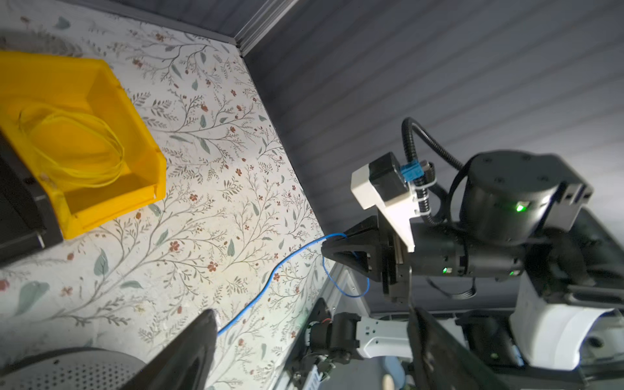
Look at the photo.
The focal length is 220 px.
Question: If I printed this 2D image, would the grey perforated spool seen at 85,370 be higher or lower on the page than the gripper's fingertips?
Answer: Lower

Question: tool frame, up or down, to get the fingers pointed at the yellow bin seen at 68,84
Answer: Up

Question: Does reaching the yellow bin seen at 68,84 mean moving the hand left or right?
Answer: Left

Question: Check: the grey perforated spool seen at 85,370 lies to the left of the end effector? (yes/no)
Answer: Yes

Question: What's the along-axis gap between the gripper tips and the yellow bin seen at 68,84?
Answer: 25 cm

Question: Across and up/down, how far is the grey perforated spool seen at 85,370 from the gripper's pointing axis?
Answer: Left 22 cm and down 15 cm

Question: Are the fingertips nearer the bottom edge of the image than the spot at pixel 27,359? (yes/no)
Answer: No

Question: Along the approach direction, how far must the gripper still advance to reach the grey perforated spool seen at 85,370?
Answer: 6 cm

